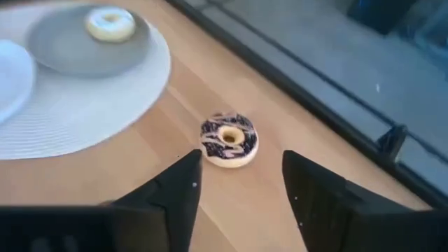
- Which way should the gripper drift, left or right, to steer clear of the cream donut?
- right
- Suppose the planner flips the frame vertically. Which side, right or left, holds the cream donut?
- left
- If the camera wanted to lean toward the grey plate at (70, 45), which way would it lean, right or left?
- left
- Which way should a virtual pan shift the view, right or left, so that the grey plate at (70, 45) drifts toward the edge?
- right
